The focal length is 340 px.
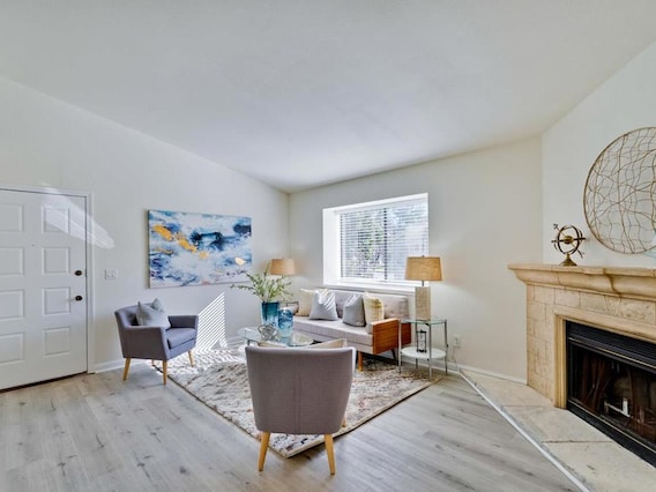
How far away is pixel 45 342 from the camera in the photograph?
12.3 feet

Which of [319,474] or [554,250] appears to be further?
[554,250]

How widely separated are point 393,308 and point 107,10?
12.7 feet

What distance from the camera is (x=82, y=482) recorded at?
6.81 ft

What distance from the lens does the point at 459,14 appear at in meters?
1.97

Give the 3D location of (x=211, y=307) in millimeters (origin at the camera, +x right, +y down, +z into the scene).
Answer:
(-1707, 909, 5024)

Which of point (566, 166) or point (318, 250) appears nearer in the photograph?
point (566, 166)

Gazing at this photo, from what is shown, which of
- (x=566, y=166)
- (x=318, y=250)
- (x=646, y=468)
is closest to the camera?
(x=646, y=468)

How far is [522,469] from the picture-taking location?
2138 millimetres

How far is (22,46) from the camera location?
9.58 feet

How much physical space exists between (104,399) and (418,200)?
4.11m

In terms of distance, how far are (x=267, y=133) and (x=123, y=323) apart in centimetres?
264

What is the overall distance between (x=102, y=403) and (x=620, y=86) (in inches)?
195

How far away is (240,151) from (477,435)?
4.06 metres

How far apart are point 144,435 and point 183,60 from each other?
9.79 feet

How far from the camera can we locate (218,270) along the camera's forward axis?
5083 millimetres

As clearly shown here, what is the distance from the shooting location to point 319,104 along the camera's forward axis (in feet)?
10.4

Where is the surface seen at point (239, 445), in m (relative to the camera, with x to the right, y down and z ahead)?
(-0.64, 1.44, 2.46)

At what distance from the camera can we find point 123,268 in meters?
4.26

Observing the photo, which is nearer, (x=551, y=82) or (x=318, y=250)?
(x=551, y=82)

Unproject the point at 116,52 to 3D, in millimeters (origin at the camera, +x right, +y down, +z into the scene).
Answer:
(-1745, -1594, 2811)

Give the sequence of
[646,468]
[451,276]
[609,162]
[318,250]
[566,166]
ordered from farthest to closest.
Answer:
[318,250], [451,276], [566,166], [609,162], [646,468]

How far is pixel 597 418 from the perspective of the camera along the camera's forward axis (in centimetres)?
252
